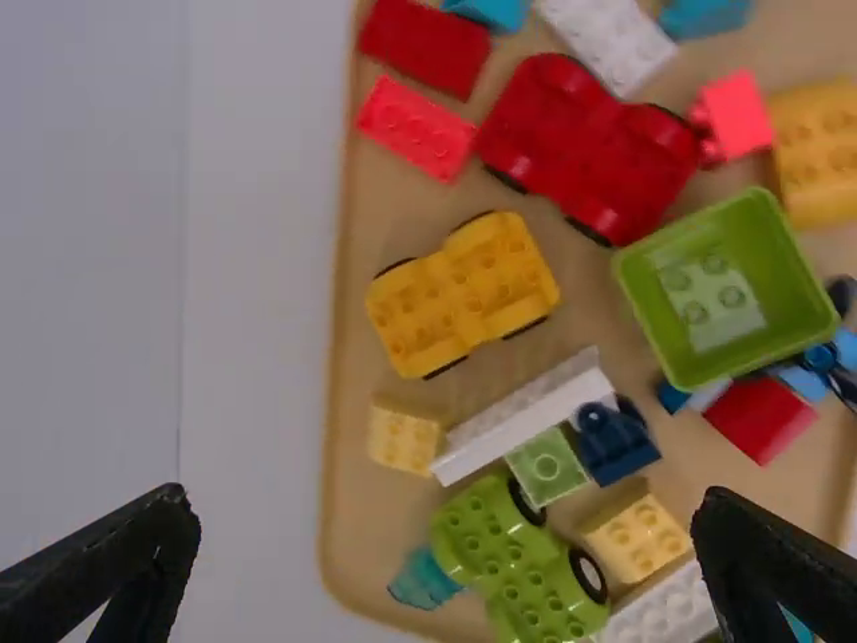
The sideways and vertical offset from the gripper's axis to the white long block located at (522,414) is 4 centimeters to the right and 7 centimeters down.
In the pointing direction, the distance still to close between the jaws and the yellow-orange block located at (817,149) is 16 centimeters.
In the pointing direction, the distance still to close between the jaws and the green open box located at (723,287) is 14 centimeters.
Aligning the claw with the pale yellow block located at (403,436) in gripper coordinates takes 2 centimeters to the left and 11 centimeters down.
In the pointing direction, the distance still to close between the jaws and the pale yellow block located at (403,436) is 16 centimeters.
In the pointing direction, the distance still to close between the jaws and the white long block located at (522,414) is 13 centimeters.
